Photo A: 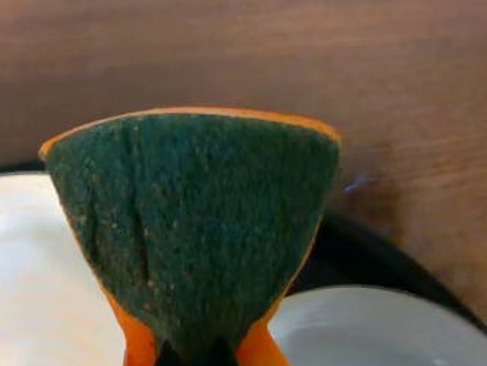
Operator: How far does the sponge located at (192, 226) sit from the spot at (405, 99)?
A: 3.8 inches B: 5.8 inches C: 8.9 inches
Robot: C
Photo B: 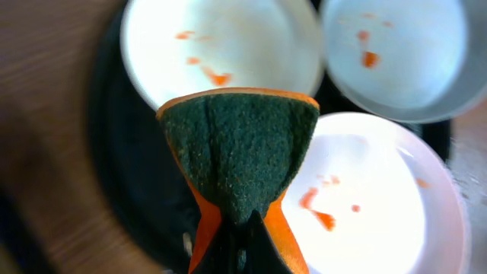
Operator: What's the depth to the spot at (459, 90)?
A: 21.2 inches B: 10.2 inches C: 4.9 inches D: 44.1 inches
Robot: B
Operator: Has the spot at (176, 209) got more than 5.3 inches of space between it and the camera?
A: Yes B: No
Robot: A
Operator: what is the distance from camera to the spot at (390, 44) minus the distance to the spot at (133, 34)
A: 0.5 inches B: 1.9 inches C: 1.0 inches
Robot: B
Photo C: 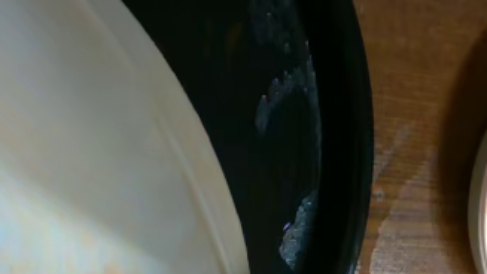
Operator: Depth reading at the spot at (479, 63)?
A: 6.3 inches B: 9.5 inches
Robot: B
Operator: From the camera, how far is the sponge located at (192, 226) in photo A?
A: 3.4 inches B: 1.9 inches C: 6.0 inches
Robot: A
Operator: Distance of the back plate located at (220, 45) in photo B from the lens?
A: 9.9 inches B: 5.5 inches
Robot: A
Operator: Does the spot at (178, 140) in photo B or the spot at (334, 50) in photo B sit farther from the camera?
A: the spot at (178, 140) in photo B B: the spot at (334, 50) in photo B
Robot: B
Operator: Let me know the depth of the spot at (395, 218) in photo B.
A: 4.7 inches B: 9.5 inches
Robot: B
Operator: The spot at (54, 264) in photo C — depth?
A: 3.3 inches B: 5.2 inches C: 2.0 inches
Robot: B
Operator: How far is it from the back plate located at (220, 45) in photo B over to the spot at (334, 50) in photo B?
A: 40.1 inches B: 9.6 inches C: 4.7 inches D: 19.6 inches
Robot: C
